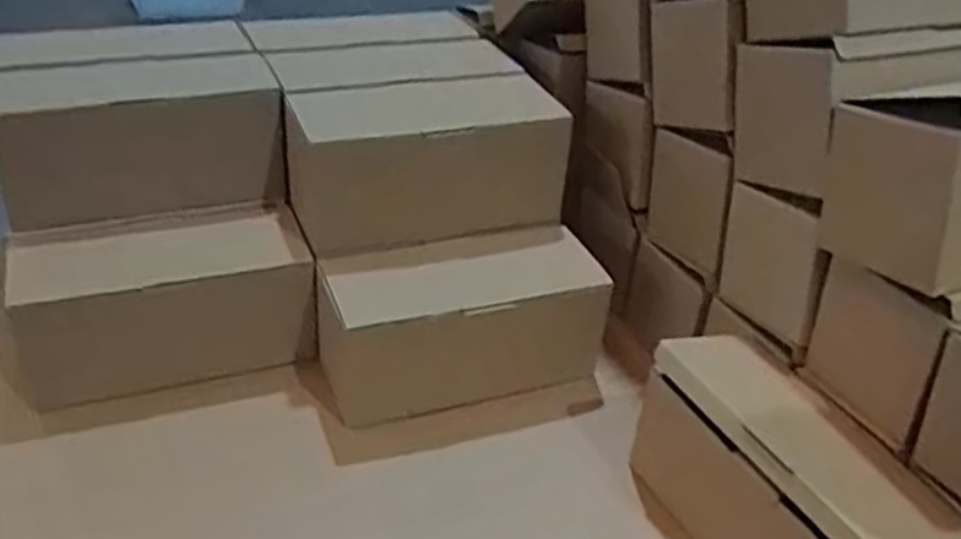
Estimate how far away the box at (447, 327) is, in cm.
70.7
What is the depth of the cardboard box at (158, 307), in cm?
67.9
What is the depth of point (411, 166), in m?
0.70
